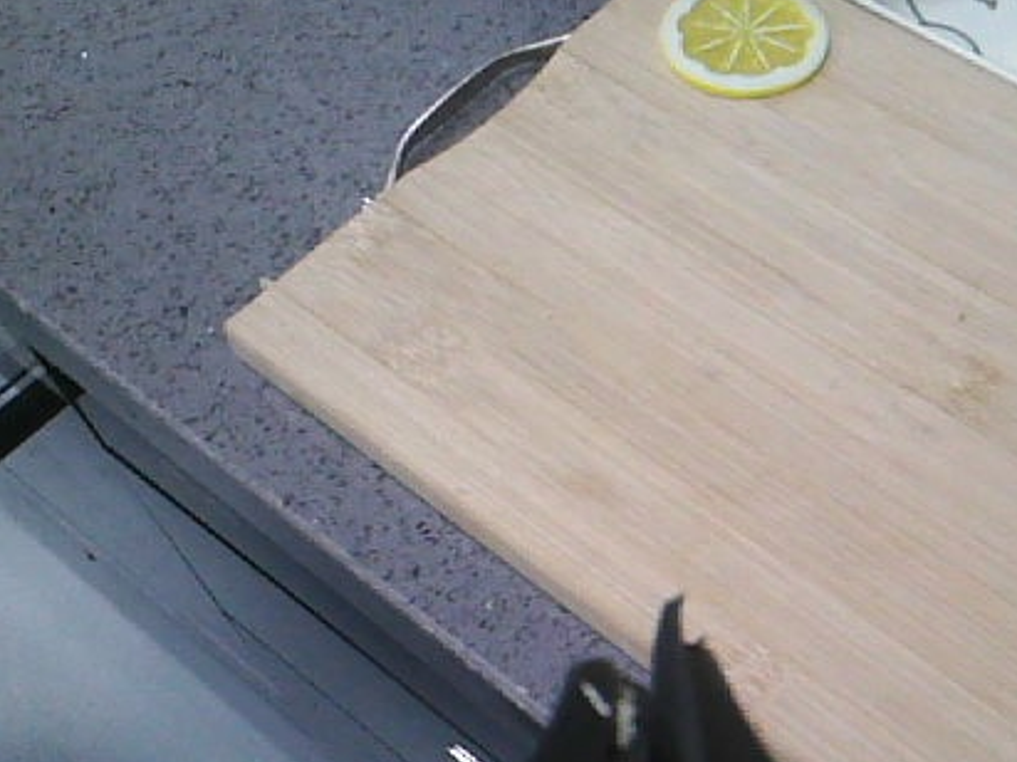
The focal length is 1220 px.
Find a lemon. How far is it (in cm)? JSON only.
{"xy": [743, 38], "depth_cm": 42.4}
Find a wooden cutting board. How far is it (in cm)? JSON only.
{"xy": [1008, 439], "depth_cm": 34.4}
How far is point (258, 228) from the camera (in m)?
0.402
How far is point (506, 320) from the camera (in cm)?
36.5
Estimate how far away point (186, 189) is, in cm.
41.0
